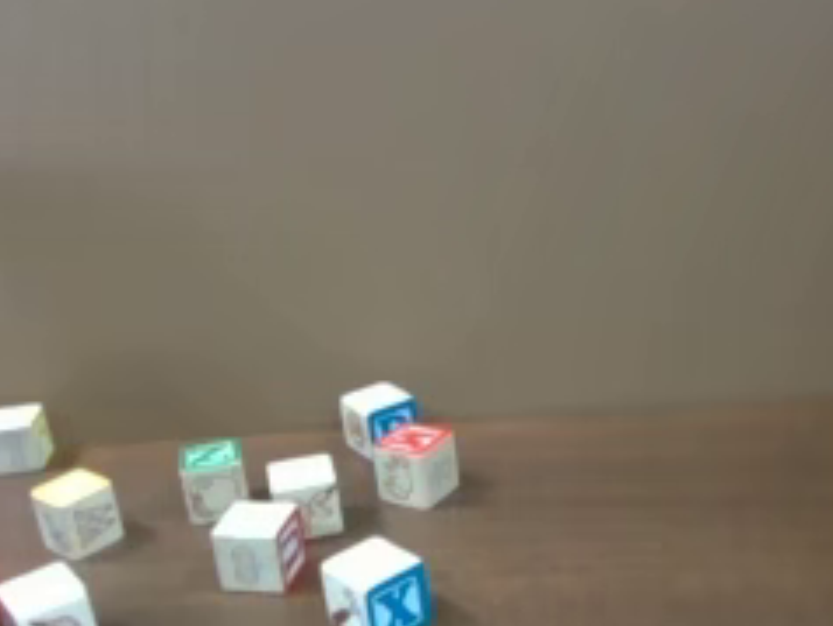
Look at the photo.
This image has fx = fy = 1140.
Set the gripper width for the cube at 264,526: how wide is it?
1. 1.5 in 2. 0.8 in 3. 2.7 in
1
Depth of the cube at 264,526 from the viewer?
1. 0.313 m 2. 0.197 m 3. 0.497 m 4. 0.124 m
3
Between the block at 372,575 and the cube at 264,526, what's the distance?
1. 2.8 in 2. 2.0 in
1
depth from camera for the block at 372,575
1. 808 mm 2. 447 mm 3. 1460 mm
2
